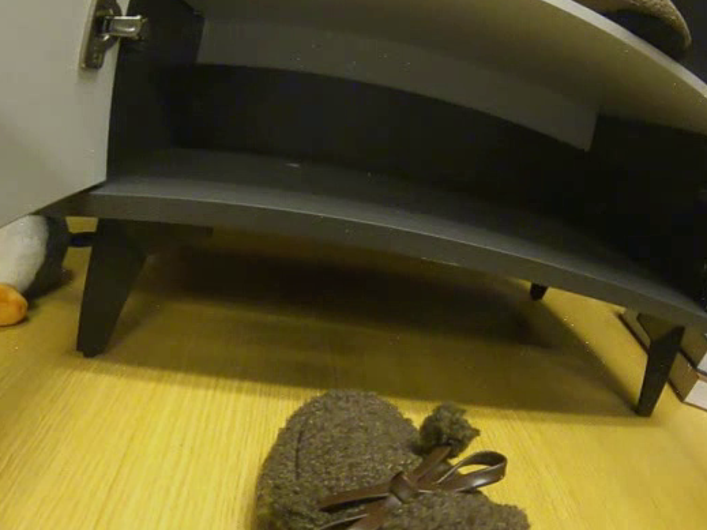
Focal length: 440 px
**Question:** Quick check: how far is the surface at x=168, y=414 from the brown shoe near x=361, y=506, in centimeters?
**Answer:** Around 14 centimeters.

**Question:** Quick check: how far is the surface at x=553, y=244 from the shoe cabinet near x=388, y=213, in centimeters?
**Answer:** Around 13 centimeters.

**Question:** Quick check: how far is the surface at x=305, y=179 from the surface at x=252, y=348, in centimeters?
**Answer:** Around 14 centimeters.

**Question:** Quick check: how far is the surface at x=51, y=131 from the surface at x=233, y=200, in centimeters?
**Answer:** Around 9 centimeters.

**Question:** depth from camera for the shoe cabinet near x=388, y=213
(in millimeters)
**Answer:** Around 245 millimeters.

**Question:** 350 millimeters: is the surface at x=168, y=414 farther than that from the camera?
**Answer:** No.

